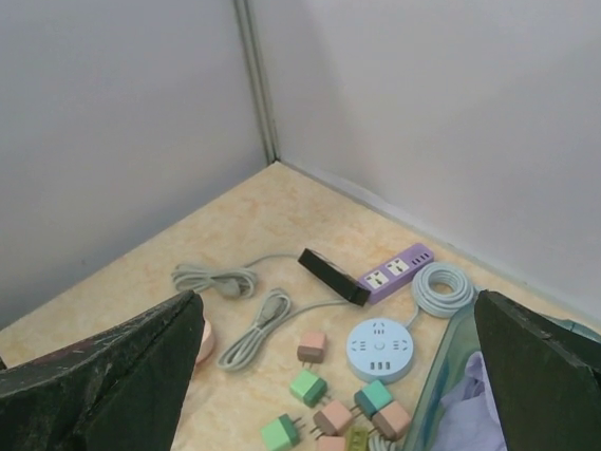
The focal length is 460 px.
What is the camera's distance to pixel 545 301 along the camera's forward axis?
2.563ft

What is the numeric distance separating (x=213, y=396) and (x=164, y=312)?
668 mm

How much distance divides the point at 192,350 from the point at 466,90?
0.70 m

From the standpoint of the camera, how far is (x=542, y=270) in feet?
2.59

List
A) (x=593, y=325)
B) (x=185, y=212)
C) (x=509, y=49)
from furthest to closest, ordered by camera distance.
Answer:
(x=185, y=212), (x=593, y=325), (x=509, y=49)

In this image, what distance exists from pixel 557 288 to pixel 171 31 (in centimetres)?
87.9

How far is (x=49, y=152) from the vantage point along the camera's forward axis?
870mm

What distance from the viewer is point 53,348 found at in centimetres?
84.9

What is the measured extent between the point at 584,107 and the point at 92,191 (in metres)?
0.89

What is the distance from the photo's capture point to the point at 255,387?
2.412ft

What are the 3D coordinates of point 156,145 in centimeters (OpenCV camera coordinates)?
(-29.9, -16.9, 100.8)

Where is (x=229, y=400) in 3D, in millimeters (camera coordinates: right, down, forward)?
(-108, 273, 723)

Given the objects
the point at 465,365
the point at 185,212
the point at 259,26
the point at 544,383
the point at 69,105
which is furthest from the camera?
the point at 185,212

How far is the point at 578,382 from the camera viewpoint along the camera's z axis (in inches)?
3.04

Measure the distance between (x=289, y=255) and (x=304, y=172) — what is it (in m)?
0.28

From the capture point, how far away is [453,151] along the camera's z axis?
2.640 ft

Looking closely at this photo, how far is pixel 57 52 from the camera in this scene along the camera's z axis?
80.9 centimetres

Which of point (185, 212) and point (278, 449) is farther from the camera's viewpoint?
point (185, 212)

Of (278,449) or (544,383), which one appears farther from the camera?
(278,449)

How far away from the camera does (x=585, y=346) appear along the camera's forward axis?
0.09 m

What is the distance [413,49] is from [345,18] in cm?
15.2

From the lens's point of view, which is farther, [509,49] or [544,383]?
[509,49]

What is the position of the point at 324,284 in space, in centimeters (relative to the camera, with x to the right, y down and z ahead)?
(4.8, 11.3, 87.1)
